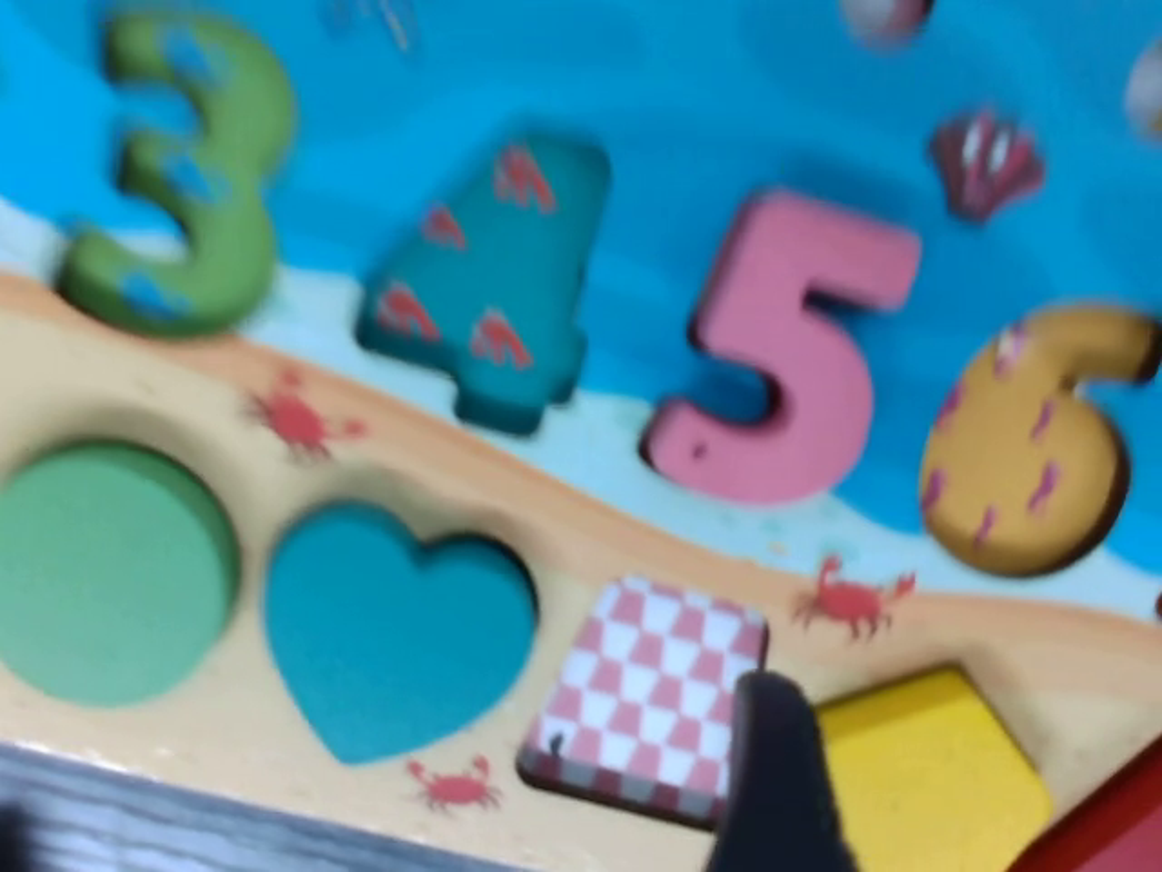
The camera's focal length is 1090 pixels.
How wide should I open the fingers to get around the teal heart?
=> It's about 2.8 cm across.
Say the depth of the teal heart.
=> 12.1 cm from the camera.
